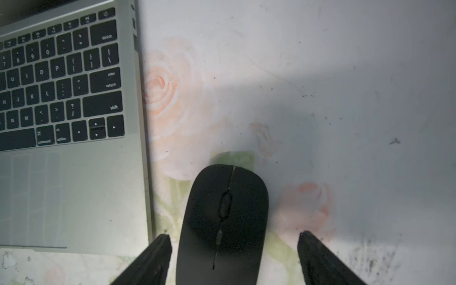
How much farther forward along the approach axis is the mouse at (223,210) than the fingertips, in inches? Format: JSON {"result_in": 0.6}
